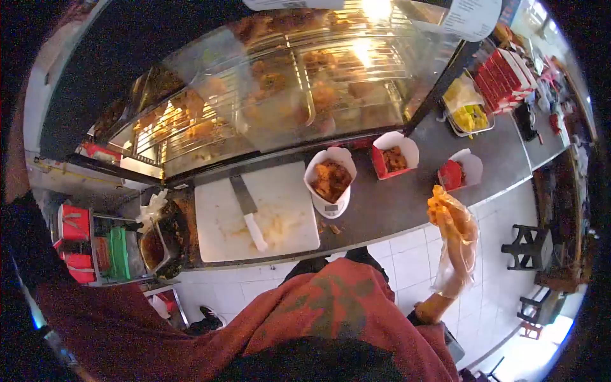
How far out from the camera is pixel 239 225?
0.627 metres

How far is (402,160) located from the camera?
53.4cm

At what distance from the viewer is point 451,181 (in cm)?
50.7

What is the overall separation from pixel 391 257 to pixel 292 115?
119.7 centimetres

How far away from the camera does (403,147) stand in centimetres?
50.7

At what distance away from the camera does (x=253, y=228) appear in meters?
0.604

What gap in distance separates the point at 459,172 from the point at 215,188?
2.773 ft

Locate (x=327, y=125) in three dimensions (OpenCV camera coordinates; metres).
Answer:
(0.066, -0.181, 0.538)

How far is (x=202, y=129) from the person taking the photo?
0.491 m

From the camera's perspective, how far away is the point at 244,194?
0.656 meters

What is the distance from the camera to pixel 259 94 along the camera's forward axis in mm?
490

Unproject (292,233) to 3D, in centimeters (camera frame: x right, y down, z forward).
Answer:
(-4.0, 13.9, 59.8)

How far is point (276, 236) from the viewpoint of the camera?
1.963ft

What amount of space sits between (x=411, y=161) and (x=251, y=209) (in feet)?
1.711

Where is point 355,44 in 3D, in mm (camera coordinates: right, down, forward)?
(160, -461, 484)

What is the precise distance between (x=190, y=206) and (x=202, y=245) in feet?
0.531
